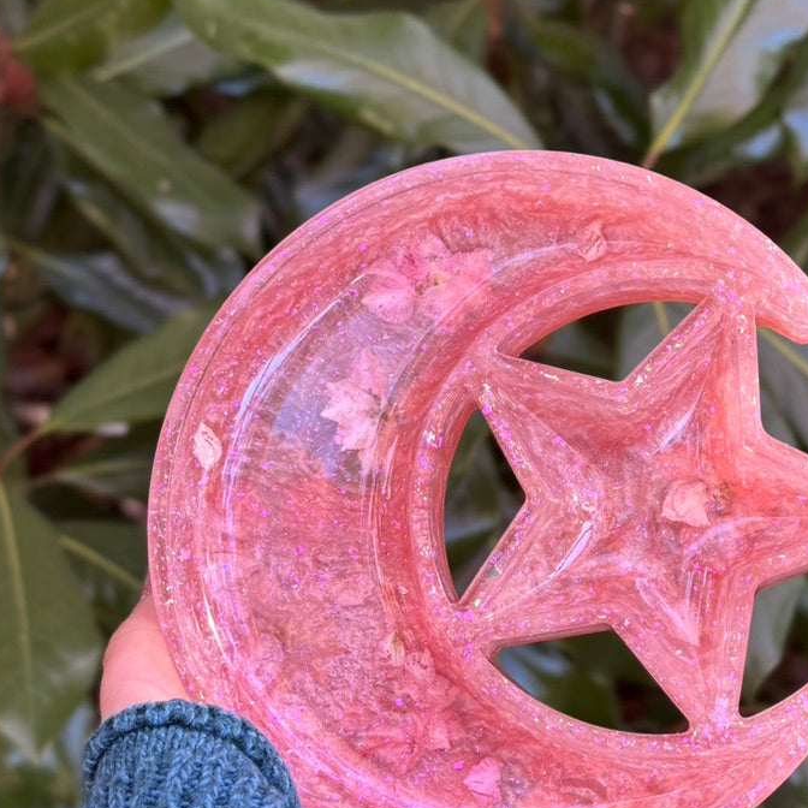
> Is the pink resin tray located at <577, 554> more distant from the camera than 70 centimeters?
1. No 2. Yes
1
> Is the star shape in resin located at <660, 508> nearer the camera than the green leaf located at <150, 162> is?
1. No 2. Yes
2
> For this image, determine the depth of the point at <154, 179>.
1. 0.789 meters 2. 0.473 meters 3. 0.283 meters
2
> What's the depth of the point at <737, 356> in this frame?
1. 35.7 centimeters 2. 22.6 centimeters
1
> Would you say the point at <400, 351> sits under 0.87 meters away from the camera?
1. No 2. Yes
2
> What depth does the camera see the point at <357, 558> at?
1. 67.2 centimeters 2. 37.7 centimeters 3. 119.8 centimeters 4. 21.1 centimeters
2
